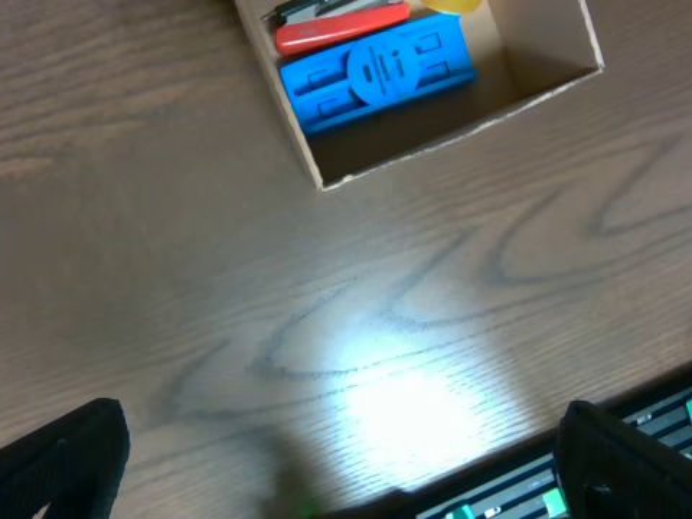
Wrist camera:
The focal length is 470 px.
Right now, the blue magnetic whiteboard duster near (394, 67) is 303 mm from the gripper tips.
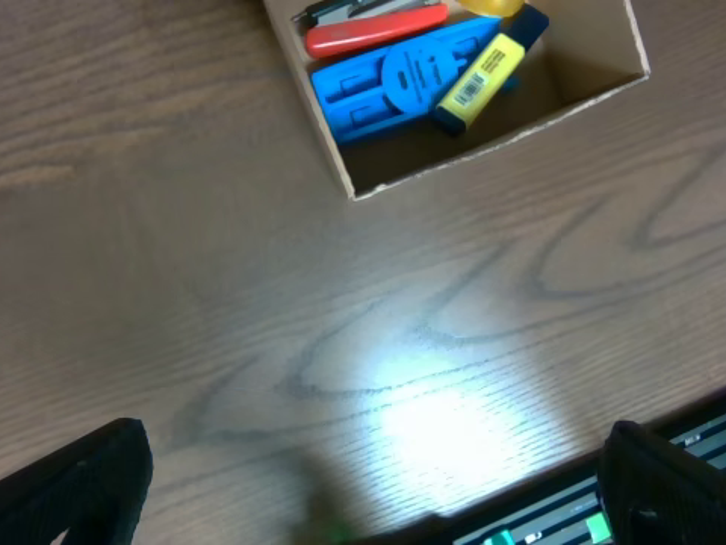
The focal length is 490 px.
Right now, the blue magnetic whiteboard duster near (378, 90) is 294 mm from the gripper tips.
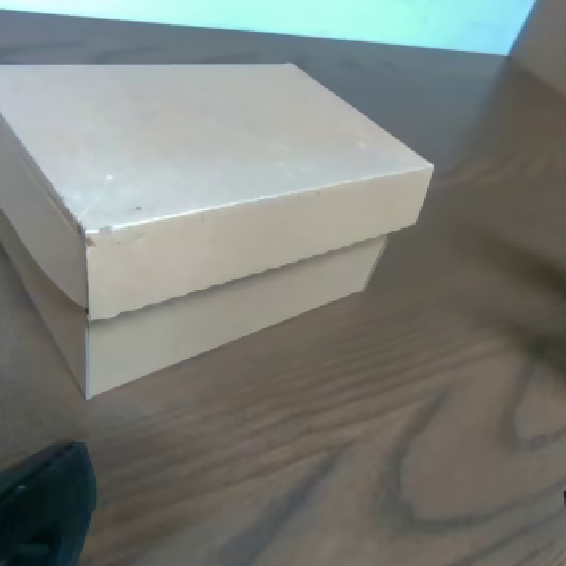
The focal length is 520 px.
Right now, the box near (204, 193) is 144 mm from the gripper tips.
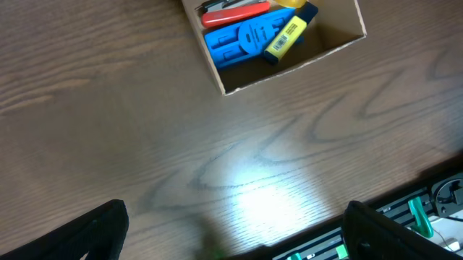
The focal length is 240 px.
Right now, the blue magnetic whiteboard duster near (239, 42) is 292 mm from the gripper tips.
